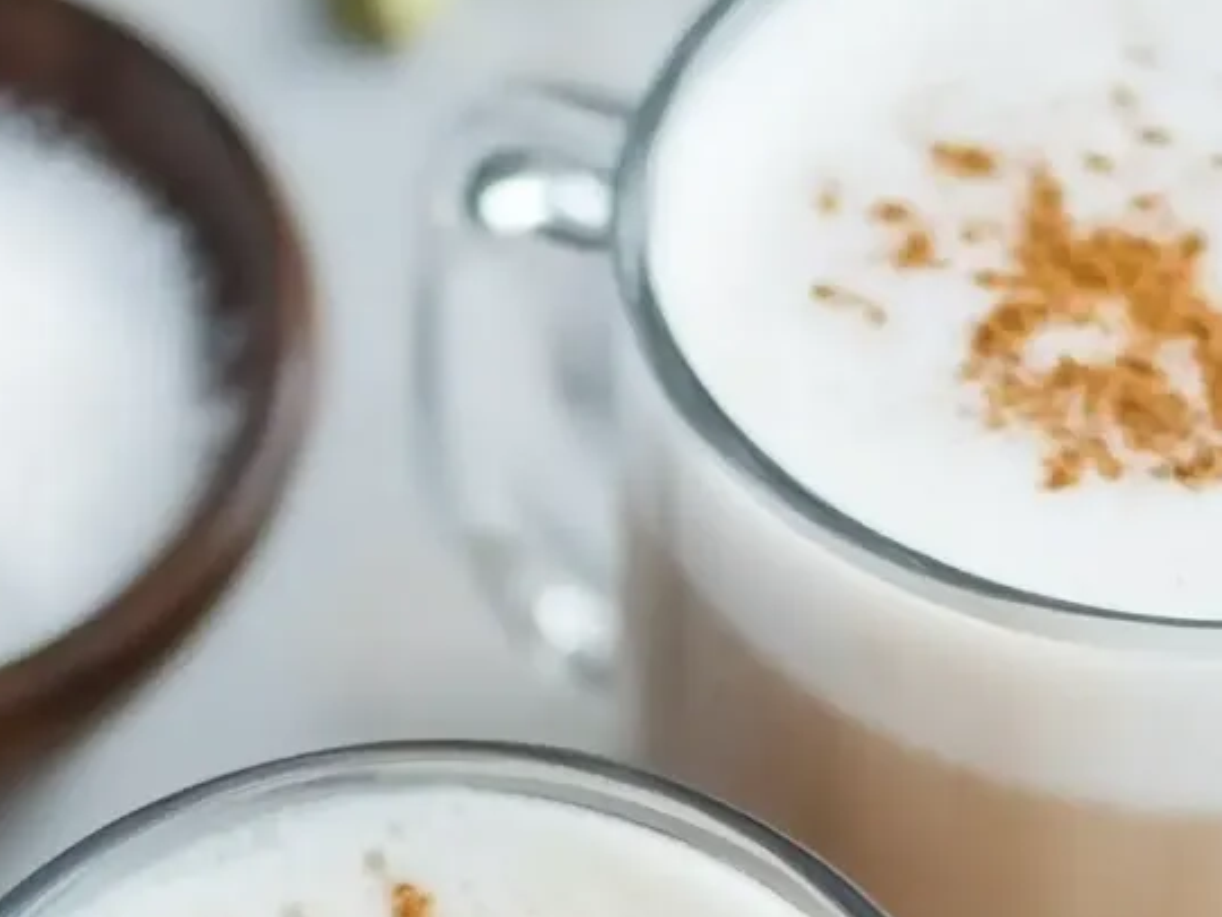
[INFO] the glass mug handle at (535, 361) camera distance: 0.56 meters
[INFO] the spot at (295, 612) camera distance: 0.58 meters
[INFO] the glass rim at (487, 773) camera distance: 0.46 meters
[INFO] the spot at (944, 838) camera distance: 0.48 meters
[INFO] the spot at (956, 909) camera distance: 0.49 meters
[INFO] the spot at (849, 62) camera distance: 0.51 meters
